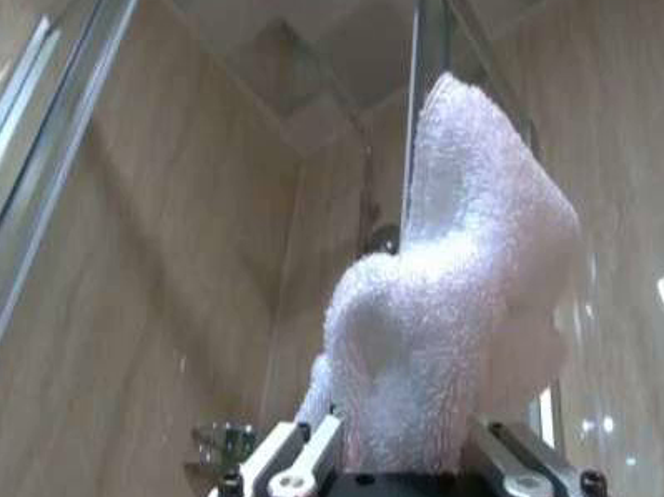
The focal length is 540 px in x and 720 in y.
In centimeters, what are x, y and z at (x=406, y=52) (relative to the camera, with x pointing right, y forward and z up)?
(22.5, 160.8, 44.3)

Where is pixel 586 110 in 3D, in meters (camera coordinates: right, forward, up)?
(0.613, 1.262, 0.250)

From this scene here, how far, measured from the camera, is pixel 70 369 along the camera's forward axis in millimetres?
1227

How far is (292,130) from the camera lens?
1854 mm

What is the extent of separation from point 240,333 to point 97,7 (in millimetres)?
798

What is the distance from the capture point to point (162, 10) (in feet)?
5.368

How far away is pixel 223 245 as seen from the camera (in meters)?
1.630

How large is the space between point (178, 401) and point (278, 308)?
16.63 inches

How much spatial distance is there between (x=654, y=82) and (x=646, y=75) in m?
0.030

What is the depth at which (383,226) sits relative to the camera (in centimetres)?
152.3

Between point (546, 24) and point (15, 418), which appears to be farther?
point (546, 24)

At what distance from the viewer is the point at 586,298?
42.05 inches

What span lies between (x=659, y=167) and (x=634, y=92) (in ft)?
0.591

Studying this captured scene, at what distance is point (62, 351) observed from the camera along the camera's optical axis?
1219 mm

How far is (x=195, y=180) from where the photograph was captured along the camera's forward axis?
5.249 ft

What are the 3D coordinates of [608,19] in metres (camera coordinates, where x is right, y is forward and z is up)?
(0.699, 1.318, 0.437)

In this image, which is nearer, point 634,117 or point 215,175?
point 634,117

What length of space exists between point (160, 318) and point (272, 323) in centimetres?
38.7

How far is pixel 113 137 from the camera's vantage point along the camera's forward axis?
142.5 centimetres

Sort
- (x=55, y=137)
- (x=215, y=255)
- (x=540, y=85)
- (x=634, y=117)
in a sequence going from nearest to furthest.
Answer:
(x=55, y=137) → (x=634, y=117) → (x=540, y=85) → (x=215, y=255)

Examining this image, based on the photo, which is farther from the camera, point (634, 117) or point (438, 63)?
point (634, 117)

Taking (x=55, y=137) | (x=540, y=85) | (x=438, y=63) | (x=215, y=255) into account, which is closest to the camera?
(x=55, y=137)

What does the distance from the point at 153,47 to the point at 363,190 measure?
0.686 metres
